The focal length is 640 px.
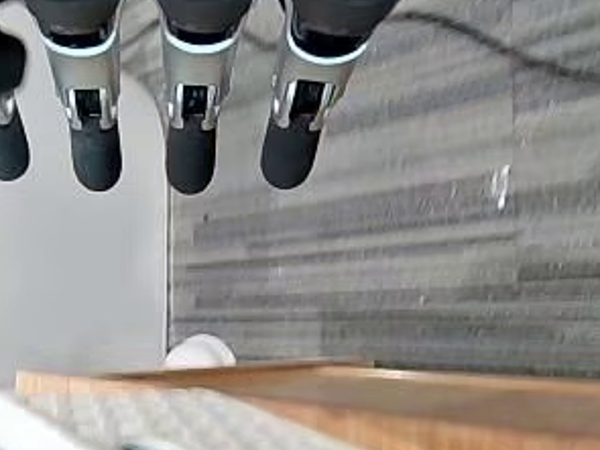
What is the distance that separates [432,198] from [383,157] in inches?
3.01

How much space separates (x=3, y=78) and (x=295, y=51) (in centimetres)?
9.5

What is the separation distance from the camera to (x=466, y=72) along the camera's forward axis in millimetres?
740

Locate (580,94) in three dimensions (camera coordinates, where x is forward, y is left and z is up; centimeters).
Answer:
(67.9, -24.5, 11.3)

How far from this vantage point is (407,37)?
2.563 feet

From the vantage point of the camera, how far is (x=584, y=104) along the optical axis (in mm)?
677

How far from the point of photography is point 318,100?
17.4 cm

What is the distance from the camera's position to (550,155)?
0.686 metres

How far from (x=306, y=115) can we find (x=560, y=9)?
1.950 feet

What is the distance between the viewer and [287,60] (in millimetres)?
162

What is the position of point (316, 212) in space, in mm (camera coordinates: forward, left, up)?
(819, -17, 14)

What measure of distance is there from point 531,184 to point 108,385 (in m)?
0.520

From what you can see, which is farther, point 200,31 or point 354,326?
point 354,326

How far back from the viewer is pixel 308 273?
0.814m

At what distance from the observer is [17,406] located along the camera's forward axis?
152 mm

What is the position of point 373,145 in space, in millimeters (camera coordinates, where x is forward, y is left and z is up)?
(788, -78, 87)

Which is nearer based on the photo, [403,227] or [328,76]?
[328,76]

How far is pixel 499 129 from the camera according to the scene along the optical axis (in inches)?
28.12

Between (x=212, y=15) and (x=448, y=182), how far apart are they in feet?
2.058

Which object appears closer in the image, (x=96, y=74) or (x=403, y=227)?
(x=96, y=74)

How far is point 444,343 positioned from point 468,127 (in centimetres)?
22.2
